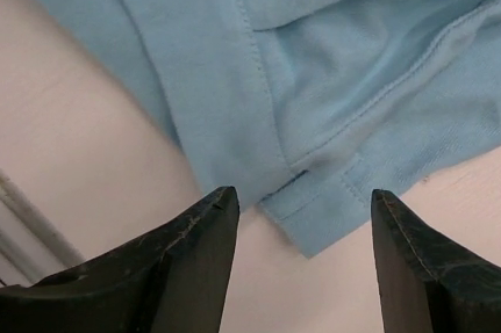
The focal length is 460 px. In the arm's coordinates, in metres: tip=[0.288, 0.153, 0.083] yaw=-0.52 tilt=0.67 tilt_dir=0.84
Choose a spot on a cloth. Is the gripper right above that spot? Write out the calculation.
Cloth: pixel (336, 31)
Where the gripper would land: (291, 169)
Offset right in the picture ≈ 0.018 m
Offset up in the picture ≈ 0.054 m
Picture right, in the arm's axes = (cos(yaw), sin(yaw)) = (cos(-0.52), sin(-0.52)) = (0.868, -0.497)
Picture up, in the arm's axes = (-sin(yaw), cos(yaw)) = (0.497, 0.868)
Move = offset right * picture right + offset up * picture up = 0.018 * (0.868, -0.497) + 0.054 * (0.497, 0.868) = (0.042, 0.038) m
Target = tip + move = (0.288, 0.153) + (0.042, 0.038) = (0.330, 0.191) m
Distance to move = sqrt(0.042^2 + 0.038^2) = 0.057 m
Lined up (within 0.02 m)? 0.057 >= 0.02, so no
